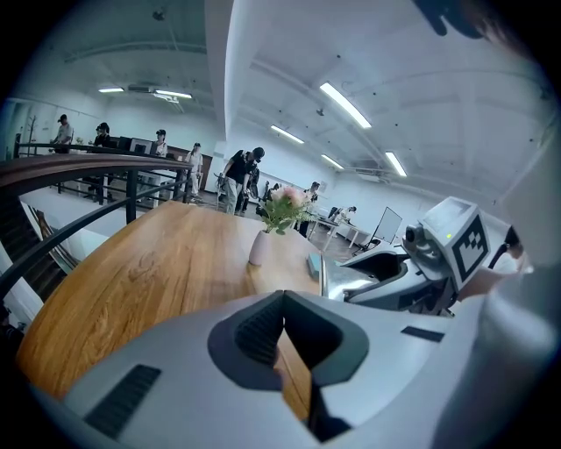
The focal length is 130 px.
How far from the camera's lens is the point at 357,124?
8.355 feet

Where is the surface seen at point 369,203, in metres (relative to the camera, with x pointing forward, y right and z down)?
(4.549, 3.462, -0.812)

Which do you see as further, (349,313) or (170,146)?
(170,146)

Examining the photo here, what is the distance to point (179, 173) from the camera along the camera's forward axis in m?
1.534

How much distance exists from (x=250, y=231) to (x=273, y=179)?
187.22 inches

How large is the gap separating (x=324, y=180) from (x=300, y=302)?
621.2cm

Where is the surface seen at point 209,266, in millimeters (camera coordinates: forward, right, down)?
(359, -211, 125)

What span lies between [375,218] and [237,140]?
19.306ft

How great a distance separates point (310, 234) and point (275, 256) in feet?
9.717

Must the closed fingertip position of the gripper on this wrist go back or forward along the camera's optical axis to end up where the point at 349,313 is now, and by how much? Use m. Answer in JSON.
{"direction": "back", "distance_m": 0.049}

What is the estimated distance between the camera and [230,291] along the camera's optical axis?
0.992ft

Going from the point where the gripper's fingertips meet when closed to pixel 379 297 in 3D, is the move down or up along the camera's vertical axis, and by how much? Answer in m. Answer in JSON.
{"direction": "down", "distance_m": 0.021}

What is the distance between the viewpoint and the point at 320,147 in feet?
15.335

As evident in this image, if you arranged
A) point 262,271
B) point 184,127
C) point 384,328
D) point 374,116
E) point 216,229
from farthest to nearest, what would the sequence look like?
point 184,127 > point 374,116 > point 216,229 > point 262,271 > point 384,328

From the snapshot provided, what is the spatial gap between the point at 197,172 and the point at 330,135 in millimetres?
4371

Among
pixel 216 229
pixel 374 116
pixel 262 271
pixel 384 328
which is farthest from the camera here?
pixel 374 116

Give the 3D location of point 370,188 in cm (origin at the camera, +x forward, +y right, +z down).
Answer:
(461.4, 360.6, -147.4)

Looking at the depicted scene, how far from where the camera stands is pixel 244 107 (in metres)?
3.314

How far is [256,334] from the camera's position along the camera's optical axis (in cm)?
6.7

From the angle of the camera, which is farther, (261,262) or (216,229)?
(216,229)

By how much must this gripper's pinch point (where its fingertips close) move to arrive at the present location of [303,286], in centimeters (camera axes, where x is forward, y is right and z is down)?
(31.6, 7.2, 15.9)

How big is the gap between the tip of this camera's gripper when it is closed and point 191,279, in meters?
0.305

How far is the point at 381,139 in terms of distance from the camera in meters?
2.741

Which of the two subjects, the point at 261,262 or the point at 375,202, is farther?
the point at 375,202

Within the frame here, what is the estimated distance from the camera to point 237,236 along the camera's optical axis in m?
0.617

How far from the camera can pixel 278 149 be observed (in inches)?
189.50

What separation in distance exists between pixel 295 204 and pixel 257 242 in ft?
0.588
